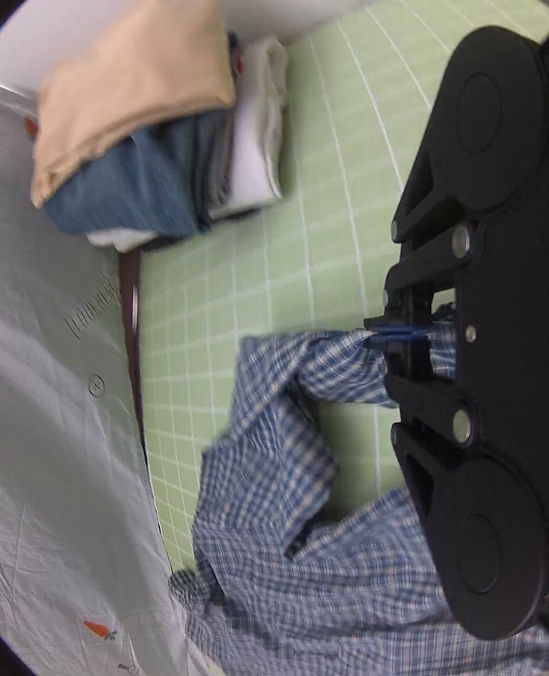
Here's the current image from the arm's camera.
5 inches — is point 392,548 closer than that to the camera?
Nope
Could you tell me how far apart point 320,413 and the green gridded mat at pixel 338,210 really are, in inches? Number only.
6.4
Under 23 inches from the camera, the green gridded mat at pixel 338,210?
Yep
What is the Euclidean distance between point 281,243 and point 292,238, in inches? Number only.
0.5
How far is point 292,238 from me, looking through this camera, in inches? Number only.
10.7
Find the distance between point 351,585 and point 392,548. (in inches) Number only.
2.3
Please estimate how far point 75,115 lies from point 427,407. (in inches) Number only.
13.1
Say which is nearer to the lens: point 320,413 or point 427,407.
point 427,407
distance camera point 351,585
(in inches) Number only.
7.7
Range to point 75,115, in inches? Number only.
7.2
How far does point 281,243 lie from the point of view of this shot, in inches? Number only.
11.0
